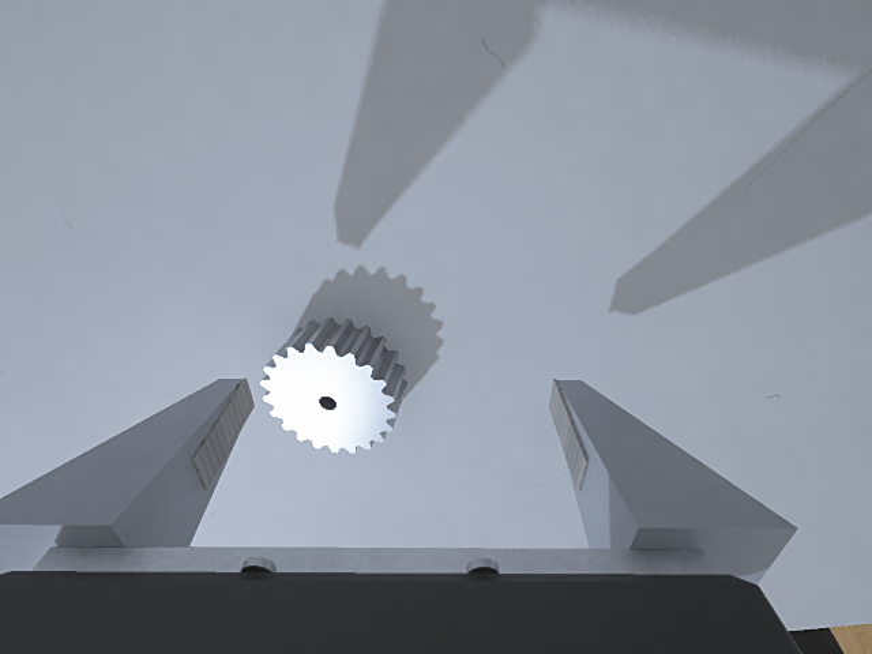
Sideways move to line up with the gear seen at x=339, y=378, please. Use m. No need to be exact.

Best guess: 0.02 metres left.

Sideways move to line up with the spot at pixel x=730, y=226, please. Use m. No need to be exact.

Best guess: 0.08 metres right.

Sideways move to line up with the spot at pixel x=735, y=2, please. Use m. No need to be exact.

Best guess: 0.07 metres right.

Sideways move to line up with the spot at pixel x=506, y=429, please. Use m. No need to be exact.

Best guess: 0.03 metres right.

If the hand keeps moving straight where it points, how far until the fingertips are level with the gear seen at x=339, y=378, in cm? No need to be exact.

Roughly 1 centimetre ahead of the tips.

